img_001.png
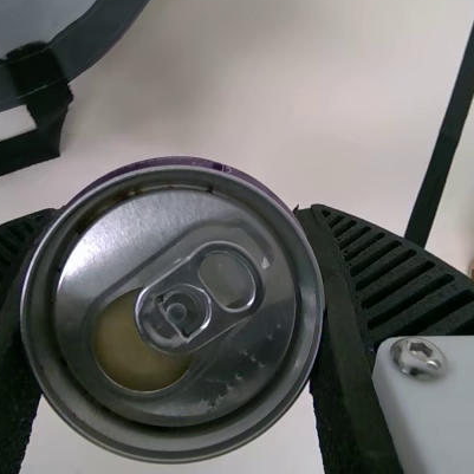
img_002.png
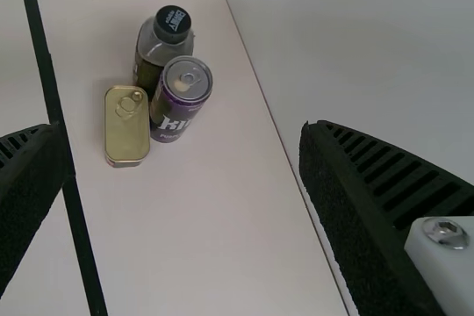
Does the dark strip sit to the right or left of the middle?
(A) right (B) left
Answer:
(B)
